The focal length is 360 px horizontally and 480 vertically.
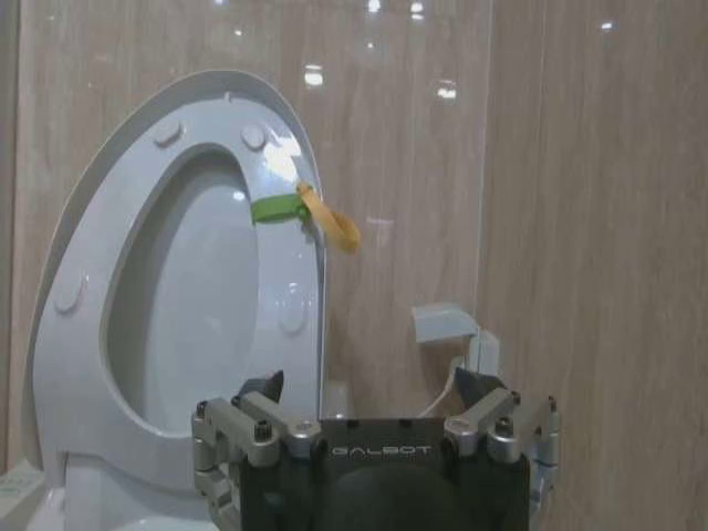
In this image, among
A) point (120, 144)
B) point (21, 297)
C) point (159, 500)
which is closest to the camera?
point (159, 500)

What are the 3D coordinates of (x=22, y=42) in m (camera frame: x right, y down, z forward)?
(-0.759, -0.386, 0.802)

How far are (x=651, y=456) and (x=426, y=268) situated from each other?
0.539 metres

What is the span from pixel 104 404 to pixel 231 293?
0.603 feet

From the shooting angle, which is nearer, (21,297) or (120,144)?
(120,144)

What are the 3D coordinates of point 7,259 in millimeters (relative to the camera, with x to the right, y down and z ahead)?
(-777, -18, 782)

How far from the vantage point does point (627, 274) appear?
35.6cm

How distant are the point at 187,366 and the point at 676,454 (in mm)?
539

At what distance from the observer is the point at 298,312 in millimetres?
445

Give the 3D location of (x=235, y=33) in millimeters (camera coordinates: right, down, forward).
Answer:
(-283, -410, 819)

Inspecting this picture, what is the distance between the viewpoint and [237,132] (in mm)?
541

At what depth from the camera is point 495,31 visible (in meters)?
0.801

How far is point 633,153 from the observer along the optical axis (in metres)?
0.361

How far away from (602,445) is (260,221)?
450 millimetres

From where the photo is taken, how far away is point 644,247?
336 millimetres

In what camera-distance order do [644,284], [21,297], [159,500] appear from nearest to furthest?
[644,284]
[159,500]
[21,297]

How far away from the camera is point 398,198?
2.710 ft

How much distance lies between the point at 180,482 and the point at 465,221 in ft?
2.181

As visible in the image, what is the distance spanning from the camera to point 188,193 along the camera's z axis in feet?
1.790

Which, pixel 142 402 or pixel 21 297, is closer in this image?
pixel 142 402

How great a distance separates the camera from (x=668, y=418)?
0.973 ft

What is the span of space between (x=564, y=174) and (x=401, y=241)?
0.392m
